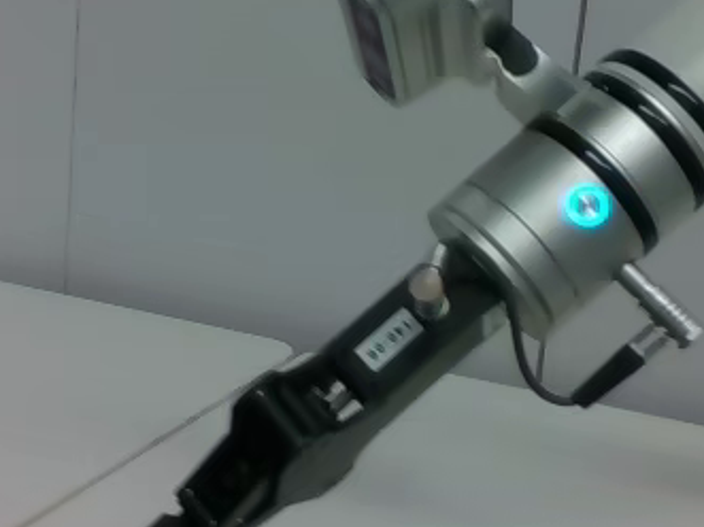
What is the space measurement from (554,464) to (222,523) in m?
0.35

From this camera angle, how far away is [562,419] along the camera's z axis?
2.800 ft

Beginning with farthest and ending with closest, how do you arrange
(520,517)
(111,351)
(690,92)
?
(111,351) → (520,517) → (690,92)

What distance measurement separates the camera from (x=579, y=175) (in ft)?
1.56

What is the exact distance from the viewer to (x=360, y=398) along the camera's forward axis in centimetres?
46.5

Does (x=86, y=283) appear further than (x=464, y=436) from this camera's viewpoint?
Yes

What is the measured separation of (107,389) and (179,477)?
13.6cm

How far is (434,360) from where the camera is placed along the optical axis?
47.3cm

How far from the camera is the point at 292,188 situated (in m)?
0.96

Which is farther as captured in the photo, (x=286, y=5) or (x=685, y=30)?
(x=286, y=5)

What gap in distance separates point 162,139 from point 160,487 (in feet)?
1.21

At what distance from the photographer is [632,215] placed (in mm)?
477

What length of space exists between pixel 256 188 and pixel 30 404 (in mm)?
267

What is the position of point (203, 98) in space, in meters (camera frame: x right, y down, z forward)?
(-0.112, -0.124, 0.964)

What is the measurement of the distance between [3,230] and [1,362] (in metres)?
0.22

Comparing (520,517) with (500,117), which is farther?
(500,117)

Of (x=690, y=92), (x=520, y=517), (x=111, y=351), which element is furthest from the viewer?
(x=111, y=351)

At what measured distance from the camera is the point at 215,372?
0.87 meters

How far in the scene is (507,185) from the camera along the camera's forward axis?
479 mm

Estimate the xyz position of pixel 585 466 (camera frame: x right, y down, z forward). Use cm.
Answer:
(13.5, 11.8, 78.2)

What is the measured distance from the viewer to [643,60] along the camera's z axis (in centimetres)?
49.3

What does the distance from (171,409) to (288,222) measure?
0.22 m

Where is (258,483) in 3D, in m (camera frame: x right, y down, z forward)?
(-0.033, 0.077, 0.460)
